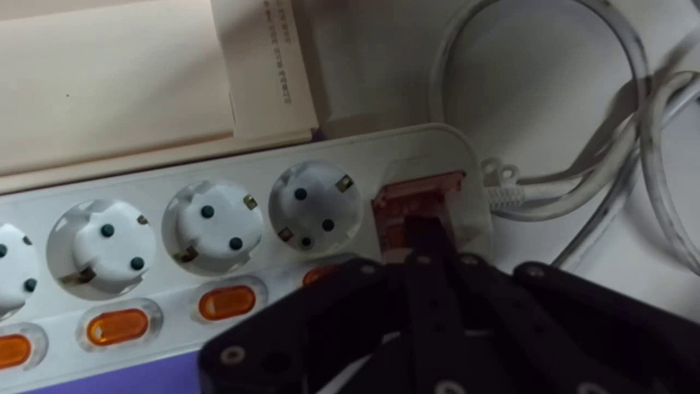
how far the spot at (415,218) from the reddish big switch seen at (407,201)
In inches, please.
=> 0.5in
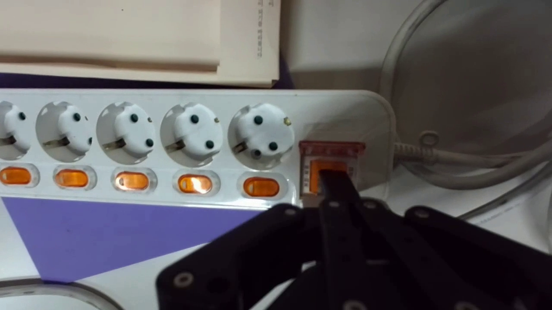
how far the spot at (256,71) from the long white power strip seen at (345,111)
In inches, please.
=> 2.2in
